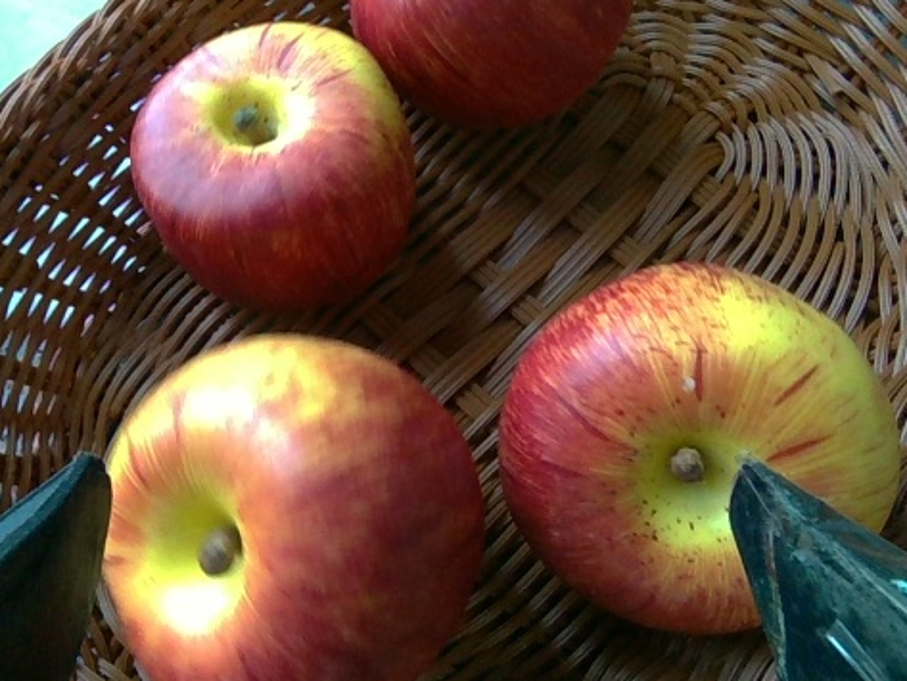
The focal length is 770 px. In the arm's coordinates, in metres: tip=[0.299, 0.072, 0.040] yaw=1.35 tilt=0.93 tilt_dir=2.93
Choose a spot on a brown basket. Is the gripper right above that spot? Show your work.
Brown basket: at (764, 129)
Going straight down, the gripper lands at: (398, 508)
Offset right in the picture ≈ 0.120 m
Offset up in the picture ≈ 0.127 m
Picture right, in the arm's axes = (cos(yaw), sin(yaw)) = (cos(1.35), sin(1.35)) = (0.219, 0.976)
Picture up, in the arm's axes = (-sin(yaw), cos(yaw)) = (-0.976, 0.219)
Move = offset right · picture right + offset up · picture up = 0.120 · (0.219, 0.976) + 0.127 · (-0.976, 0.219) = (-0.098, 0.145) m
Goal = tip + move = (0.299, 0.072) + (-0.098, 0.145) = (0.201, 0.217) m
Distance to move = √((-0.098)² + 0.145²) = 0.175 m
Lined up (within 0.02 m)? 0.175 ≥ 0.02, so no
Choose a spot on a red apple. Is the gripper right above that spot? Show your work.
Red apple: at (683, 369)
Going straight down, the gripper lands at: (398, 508)
Offset right in the picture ≈ 0.052 m
Offset up in the picture ≈ 0.025 m
Picture right, in the arm's axes = (cos(yaw), sin(yaw)) = (cos(1.35), sin(1.35)) = (0.219, 0.976)
Picture up, in the arm's axes = (-sin(yaw), cos(yaw)) = (-0.976, 0.219)
Move = offset right · picture right + offset up · picture up = 0.052 · (0.219, 0.976) + 0.025 · (-0.976, 0.219) = (-0.013, 0.056) m
Goal = tip + move = (0.299, 0.072) + (-0.013, 0.056) = (0.286, 0.128) m
Distance to move = √((-0.013)² + 0.056²) = 0.057 m
Lined up (within 0.02 m)? 0.057 ≥ 0.02, so no
